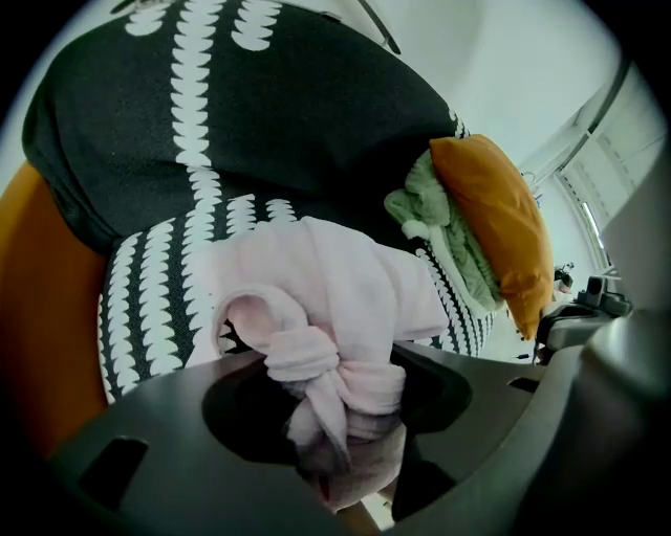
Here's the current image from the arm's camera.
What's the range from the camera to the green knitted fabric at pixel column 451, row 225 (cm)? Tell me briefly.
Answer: Close to 32.8cm.
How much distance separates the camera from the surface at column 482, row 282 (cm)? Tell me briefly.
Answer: 31.1cm.
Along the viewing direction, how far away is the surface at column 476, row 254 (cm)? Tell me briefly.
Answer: Close to 30.5cm.
